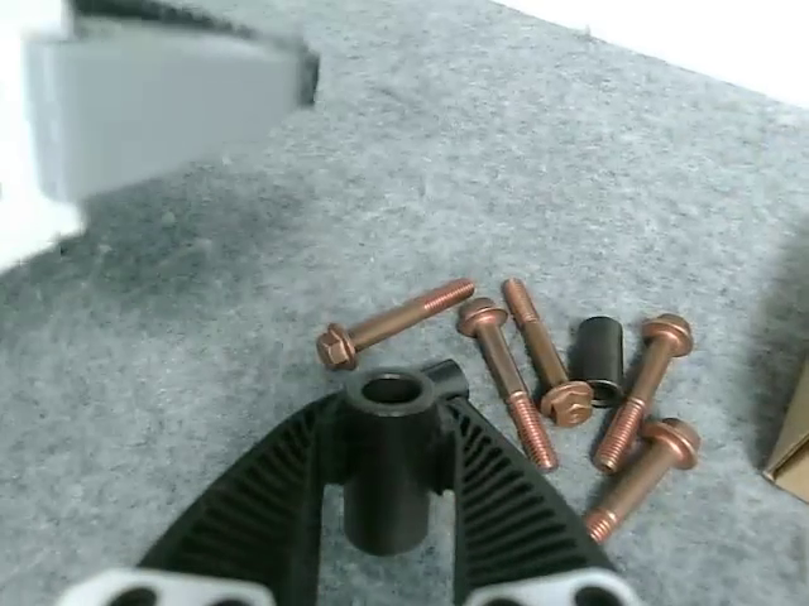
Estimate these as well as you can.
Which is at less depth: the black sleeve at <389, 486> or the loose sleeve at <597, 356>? the black sleeve
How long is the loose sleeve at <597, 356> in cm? about 3.6 cm
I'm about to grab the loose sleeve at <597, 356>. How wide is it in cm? about 2.2 cm
